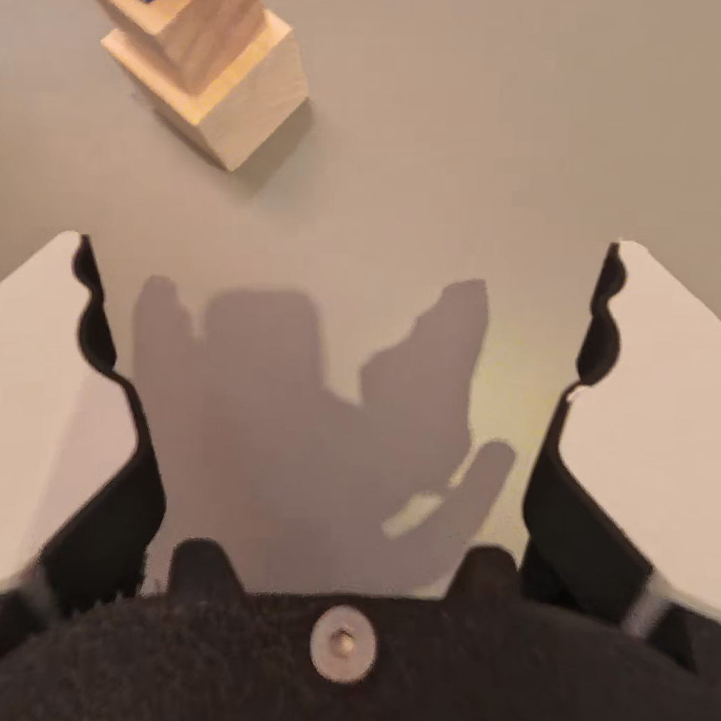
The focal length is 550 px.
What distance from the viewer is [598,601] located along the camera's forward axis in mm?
73

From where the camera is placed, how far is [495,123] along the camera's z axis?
0.228m

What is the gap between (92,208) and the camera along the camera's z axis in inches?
9.22

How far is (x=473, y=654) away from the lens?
5.5 centimetres

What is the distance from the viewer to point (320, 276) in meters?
0.232

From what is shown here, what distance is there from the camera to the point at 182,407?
233mm

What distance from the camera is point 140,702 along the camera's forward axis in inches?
2.00

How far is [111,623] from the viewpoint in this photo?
2.17 inches

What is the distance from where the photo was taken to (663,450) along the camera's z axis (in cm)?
7.6
